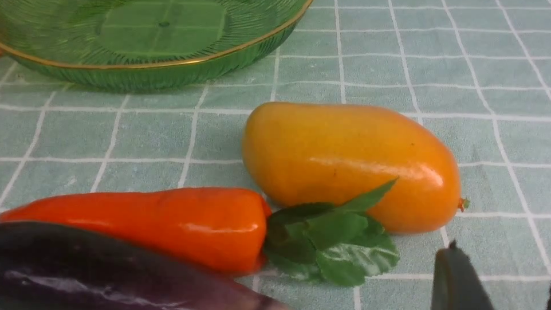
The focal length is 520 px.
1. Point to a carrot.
(148, 223)
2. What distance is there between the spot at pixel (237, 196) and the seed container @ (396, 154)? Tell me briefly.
The camera can't see the seed container from here.
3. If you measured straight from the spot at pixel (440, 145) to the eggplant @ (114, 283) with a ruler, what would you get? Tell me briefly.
Around 16.5 centimeters, point to point.
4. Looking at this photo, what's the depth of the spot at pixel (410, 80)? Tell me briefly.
37.8 centimeters, roughly.
